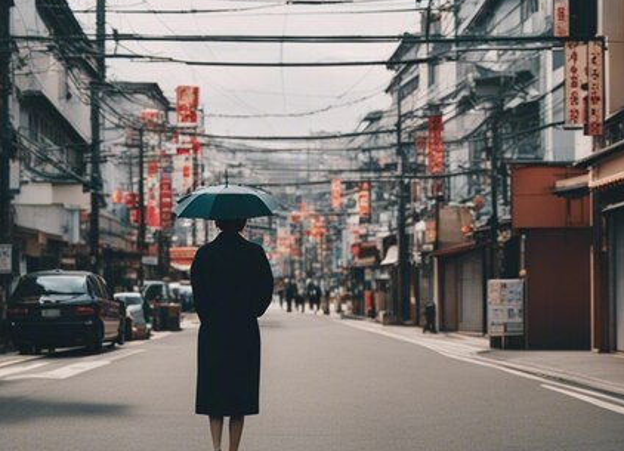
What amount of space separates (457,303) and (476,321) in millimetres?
2953

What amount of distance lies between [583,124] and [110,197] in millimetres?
53775

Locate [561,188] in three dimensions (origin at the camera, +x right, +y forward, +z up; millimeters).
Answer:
(6156, 30410, 916)

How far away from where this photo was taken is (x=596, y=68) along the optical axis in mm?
26664

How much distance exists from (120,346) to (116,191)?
43.1 m

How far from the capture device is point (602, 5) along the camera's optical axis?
28012 millimetres

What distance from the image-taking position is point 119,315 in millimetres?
32144

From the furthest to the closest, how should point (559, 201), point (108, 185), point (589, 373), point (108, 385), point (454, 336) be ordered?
point (108, 185)
point (454, 336)
point (559, 201)
point (589, 373)
point (108, 385)

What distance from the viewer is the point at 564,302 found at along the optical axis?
107ft

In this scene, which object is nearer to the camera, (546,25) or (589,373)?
(589,373)

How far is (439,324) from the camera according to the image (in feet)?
160

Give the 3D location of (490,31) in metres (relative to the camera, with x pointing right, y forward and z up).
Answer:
(8.03, 55.25, 8.74)

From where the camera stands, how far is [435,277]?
49668 mm

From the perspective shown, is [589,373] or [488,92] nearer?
[589,373]

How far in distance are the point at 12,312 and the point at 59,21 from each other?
2913 centimetres

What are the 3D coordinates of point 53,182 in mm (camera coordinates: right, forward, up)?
(-9956, 46835, 1653)

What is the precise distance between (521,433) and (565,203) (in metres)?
20.8

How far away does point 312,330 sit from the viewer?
43.3 meters

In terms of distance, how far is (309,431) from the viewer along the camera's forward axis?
12.1m

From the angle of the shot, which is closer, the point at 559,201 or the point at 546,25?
the point at 559,201

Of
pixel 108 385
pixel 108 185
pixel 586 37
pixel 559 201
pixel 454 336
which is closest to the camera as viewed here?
pixel 108 385

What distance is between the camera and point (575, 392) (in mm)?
17422

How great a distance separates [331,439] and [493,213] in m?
26.7
